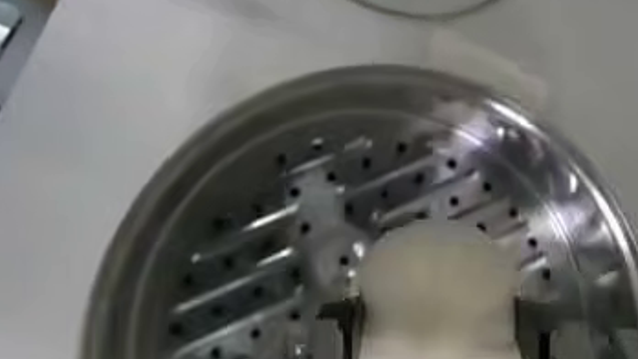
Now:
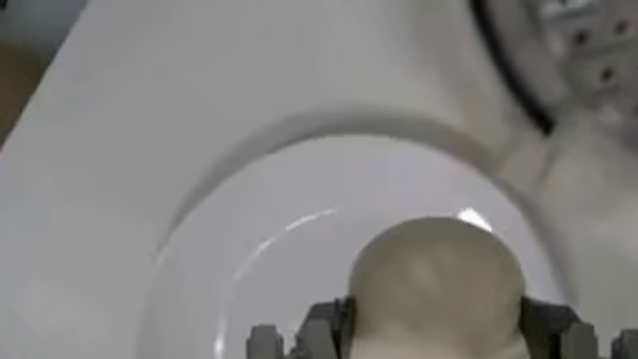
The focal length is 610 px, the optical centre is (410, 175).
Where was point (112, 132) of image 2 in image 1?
out of view
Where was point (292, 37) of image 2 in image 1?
out of view
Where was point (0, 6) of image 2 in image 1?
out of view
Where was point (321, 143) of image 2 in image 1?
out of view
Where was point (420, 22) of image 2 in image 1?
out of view
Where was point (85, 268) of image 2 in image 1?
out of view
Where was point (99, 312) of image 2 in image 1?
out of view
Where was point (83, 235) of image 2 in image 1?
out of view
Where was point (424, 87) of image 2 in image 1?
out of view
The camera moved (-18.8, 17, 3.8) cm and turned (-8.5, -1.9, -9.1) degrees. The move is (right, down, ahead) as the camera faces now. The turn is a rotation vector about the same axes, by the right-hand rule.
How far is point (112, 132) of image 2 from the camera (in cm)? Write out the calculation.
In image 1: out of view, so can't triangulate
Depth by eye ≈ 42.3 cm
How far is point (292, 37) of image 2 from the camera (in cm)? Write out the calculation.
In image 1: out of view, so can't triangulate
Depth by eye ≈ 44.7 cm
